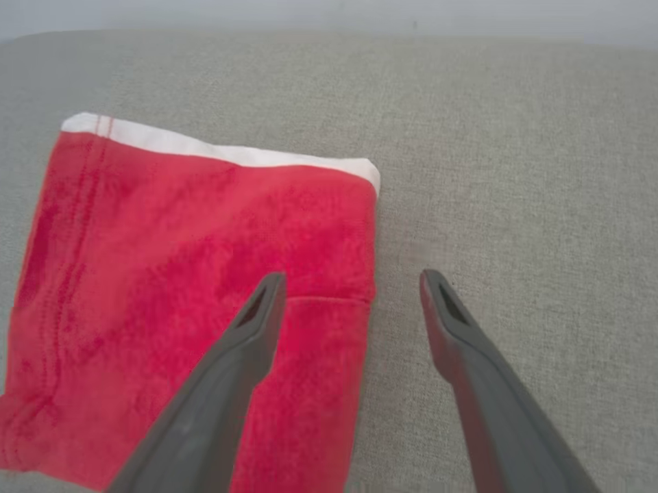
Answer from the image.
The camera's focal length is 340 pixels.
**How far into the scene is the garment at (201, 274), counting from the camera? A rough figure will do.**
16 cm

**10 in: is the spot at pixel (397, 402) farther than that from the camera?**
no

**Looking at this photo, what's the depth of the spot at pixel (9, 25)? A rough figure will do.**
63 cm

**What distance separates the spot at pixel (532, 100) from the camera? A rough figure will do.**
21 cm

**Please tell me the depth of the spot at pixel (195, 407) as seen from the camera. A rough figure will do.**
6 cm

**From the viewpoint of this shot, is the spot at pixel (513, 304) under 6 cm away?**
no

